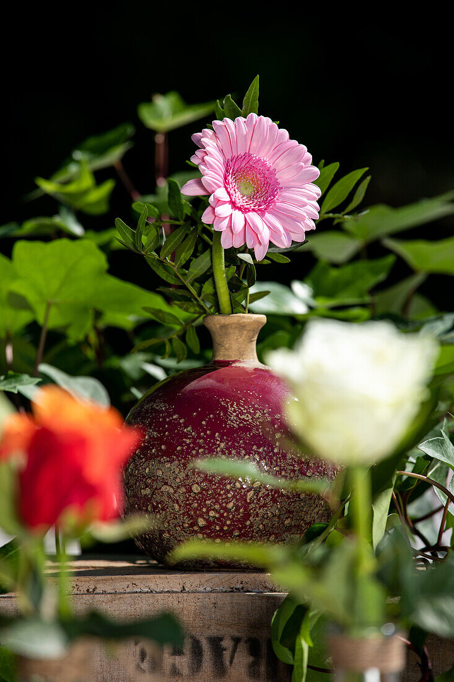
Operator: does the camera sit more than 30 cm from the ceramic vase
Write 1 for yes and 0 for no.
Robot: 1
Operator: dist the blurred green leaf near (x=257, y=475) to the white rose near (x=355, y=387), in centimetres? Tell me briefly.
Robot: Somewhere around 7.8 cm.
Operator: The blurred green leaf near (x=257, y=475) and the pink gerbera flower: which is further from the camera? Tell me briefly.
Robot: The pink gerbera flower.
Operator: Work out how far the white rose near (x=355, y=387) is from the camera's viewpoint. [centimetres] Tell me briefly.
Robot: Estimated at 41.6 cm.
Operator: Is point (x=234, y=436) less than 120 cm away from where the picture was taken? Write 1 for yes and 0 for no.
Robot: 1
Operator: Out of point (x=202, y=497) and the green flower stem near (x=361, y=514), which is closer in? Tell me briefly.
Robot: The green flower stem near (x=361, y=514) is nearer.
